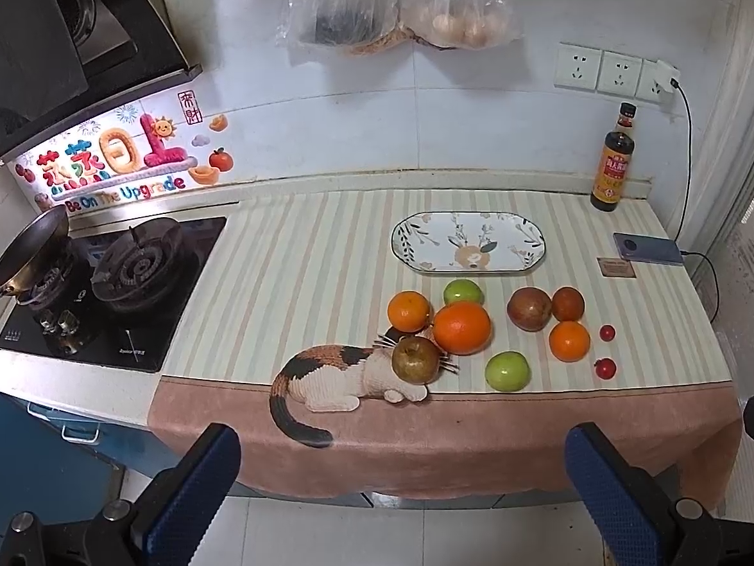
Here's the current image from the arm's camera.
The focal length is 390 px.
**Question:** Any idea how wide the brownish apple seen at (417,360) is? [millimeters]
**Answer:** 65 millimeters wide.

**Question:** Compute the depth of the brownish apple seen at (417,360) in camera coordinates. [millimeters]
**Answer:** 515 millimeters.

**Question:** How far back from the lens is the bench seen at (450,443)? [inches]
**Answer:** Its depth is about 19.4 inches.

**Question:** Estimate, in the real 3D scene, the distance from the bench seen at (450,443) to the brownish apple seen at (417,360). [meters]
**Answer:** It comes to 0.119 meters.

